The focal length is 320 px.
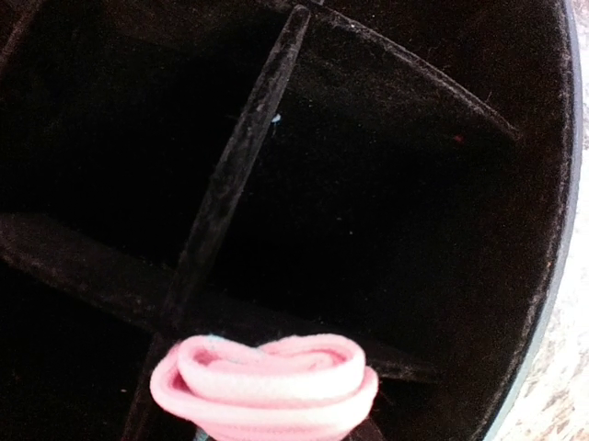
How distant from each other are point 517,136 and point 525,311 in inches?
2.14

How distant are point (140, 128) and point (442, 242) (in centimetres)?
12.0

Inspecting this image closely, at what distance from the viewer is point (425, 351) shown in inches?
3.48

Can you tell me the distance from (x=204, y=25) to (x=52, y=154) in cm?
7.3

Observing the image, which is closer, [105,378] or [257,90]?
[257,90]

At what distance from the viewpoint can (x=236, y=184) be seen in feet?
0.216

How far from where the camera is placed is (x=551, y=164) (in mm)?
65

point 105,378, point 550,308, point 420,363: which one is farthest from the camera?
point 105,378

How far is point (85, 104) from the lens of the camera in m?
0.102

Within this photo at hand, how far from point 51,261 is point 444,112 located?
0.393 feet

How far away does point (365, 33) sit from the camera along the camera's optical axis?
70 millimetres

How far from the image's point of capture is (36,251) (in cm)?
6.4

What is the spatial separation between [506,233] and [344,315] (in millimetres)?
72

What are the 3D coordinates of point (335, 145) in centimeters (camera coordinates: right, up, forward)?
(1.9, 3.0, 12.2)

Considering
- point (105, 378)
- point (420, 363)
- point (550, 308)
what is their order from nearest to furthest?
point (550, 308), point (420, 363), point (105, 378)

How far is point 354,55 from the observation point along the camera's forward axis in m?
0.080

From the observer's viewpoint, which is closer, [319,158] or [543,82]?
[543,82]

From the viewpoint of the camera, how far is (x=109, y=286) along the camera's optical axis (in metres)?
0.066

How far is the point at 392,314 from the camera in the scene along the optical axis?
11.4cm

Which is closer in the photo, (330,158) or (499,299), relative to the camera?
(499,299)

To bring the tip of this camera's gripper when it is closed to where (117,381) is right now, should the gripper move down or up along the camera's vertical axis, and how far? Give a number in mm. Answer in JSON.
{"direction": "down", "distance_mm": 18}

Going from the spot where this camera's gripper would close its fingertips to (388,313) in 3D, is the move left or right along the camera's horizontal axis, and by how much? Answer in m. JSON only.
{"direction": "right", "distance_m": 0.038}

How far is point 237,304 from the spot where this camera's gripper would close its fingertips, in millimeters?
32

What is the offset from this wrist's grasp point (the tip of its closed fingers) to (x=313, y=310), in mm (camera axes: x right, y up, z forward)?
(8, 16, 33)

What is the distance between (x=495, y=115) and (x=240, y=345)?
0.311 ft

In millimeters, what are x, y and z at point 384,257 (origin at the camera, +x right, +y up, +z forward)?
(40, -15, 127)

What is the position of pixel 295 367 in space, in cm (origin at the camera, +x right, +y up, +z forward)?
(0.2, -3.0, 6.1)
